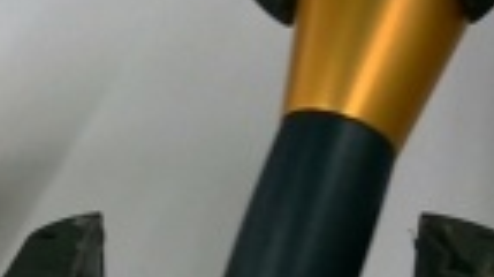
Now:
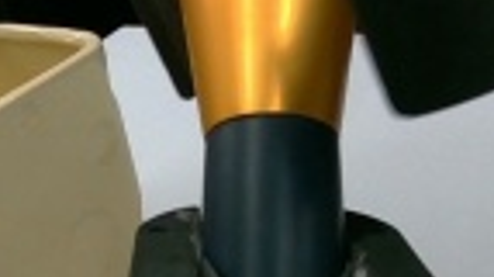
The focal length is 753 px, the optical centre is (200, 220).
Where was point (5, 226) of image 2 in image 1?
out of view
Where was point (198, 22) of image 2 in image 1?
moved
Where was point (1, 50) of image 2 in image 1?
out of view
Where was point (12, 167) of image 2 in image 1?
out of view
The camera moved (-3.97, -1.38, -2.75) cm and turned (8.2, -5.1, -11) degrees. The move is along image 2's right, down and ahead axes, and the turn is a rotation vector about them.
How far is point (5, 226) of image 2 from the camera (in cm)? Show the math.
Same point in image 1: out of view, so can't triangulate
Depth by eye ≈ 23.8 cm
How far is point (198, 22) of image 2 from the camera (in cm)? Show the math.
Same point in image 1: it moved, so can't triangulate
Depth by eye ≈ 9.0 cm
